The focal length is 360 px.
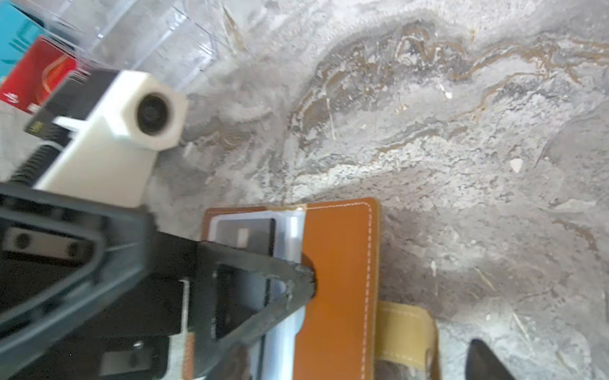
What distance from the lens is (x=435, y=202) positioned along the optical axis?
168 mm

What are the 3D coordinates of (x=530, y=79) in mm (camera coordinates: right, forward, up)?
(103, 146, 47)

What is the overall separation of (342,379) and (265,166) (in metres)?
0.131

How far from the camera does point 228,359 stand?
0.090 metres

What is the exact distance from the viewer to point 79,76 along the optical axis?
32.2 cm

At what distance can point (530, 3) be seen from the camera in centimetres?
14.9

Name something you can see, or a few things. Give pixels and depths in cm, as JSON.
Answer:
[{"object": "black credit card", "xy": [246, 239], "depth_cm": 22.8}]

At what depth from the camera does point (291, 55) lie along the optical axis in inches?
9.52

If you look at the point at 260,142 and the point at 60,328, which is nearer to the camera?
the point at 60,328

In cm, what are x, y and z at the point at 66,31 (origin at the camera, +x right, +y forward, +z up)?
(-19.2, 31.5, 12.4)

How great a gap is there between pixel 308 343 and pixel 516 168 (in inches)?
4.98

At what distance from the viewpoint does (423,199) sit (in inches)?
6.75

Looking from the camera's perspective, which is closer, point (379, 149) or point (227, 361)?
point (227, 361)

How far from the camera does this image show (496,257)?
0.148m

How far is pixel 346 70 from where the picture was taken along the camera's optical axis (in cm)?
21.1

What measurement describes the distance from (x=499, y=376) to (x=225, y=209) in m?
0.203

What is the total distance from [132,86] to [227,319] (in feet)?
0.411

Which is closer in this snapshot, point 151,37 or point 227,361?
point 227,361
